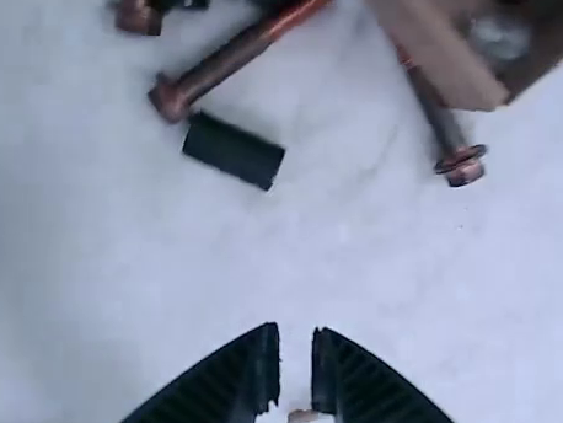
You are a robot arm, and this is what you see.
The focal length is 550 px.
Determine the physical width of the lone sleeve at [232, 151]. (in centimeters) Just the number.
1.7
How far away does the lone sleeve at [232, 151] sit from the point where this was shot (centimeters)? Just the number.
19.7
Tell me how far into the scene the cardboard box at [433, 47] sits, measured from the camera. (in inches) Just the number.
6.4
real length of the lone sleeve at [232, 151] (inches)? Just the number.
1.3
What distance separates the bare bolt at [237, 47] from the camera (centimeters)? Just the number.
18.5
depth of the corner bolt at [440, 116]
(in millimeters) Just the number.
202
